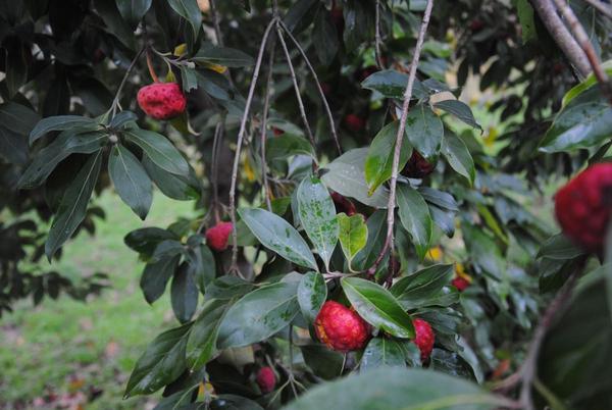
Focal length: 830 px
### Before the grasp: does the red fruit at (341, 327) fit within a 0.086 m grip aperture?
yes

### Longest side of the green leaf at (73, 205) — how long? No need to be exact.
0.09 m

### Give the true size of the hanging branch at (240, 146) along its longest axis. No need to be exact.
0.19 m

### Now find how far the red fruit at (341, 327) is from the hanging branch at (240, 146). No need to be exact.
0.17 m

